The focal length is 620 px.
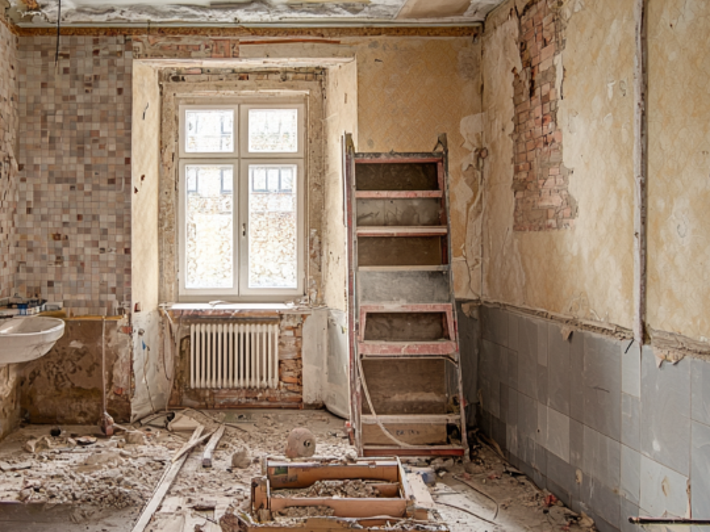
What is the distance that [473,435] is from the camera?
178 inches

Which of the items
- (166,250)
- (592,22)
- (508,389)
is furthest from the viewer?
(166,250)

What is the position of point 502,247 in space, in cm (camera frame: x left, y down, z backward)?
(-94, -12, -440)

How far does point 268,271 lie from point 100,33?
2.33 metres

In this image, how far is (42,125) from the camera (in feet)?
14.1

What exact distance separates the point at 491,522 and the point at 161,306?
2995mm

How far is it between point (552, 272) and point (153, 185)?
307cm

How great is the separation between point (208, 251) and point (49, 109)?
1.75 m

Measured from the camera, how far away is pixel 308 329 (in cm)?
528

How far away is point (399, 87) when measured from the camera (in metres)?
4.68

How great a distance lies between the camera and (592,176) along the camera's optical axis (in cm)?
340

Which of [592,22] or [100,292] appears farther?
[100,292]

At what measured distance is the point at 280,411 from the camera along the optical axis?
5142 mm

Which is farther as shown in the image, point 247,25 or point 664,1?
point 247,25

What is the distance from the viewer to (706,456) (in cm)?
258

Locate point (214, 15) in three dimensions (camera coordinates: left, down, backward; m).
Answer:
(1.01, -1.79, -4.41)

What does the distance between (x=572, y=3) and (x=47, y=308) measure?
3779mm

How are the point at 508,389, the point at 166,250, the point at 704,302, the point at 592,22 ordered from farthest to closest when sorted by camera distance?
the point at 166,250, the point at 508,389, the point at 592,22, the point at 704,302

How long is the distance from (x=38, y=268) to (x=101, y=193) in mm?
726

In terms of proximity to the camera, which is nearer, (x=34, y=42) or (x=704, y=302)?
(x=704, y=302)

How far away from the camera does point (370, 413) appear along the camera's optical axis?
426 cm

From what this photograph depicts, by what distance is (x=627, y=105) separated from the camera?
310 centimetres

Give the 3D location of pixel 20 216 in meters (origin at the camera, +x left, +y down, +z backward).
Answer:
(2.46, -0.37, -4.26)
